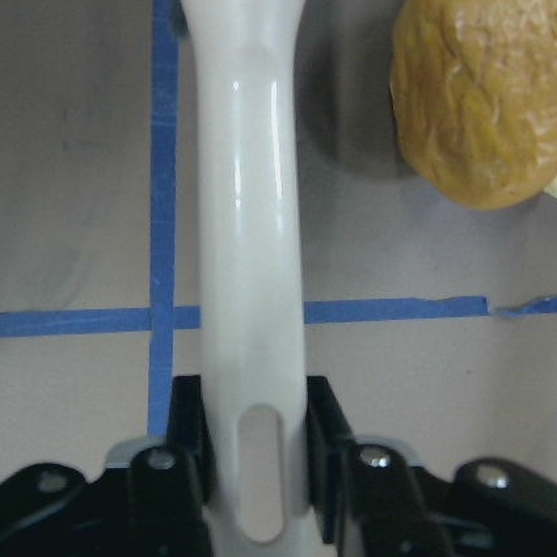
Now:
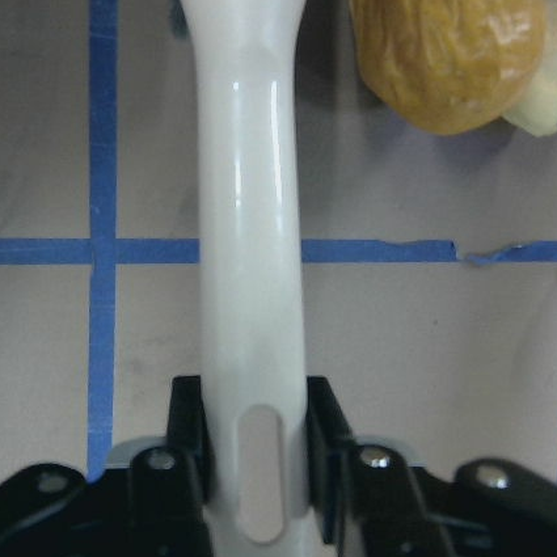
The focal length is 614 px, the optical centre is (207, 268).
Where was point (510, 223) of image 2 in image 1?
[538, 278]
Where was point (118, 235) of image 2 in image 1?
[176, 303]
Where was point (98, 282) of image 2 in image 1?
[157, 346]
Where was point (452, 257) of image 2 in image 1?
[484, 311]
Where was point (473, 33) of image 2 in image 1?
[512, 126]
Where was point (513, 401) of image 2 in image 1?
[541, 443]
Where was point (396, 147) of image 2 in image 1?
[432, 212]
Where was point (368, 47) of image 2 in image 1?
[411, 132]
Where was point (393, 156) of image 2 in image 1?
[429, 221]
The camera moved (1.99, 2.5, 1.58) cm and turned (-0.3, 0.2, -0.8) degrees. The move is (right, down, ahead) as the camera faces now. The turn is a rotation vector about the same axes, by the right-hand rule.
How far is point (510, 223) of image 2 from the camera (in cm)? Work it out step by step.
Match in image 1: (538, 278)
Lens distortion: small
Without the rotation = (538, 278) rotated by (0.3, -0.2, 0.8) degrees = (535, 279)
Parallax in y = 279 - 223 = 56 px
Pixels from centre = 279 - 268 = 11 px
Depth = (focal length · move down - pixels from centre · move ahead) / parallax = (614 · 2.5 - 11 · 1.58) / 56 = (1535 - 17.38) / 56 = 1517.62 / 56 = 27.1 cm
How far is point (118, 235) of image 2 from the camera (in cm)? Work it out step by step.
Match in image 1: (176, 303)
Lens distortion: small
Without the rotation = (176, 303) rotated by (0.3, -0.2, 0.8) degrees = (173, 299)
Parallax in y = 299 - 235 = 64 px
Pixels from centre = 299 - 268 = 31 px
Depth = (focal length · move down - pixels from centre · move ahead) / parallax = (614 · 2.5 - 31 · 1.58) / 64 = (1535 - 48.98) / 64 = 1486.02 / 64 = 23.2 cm
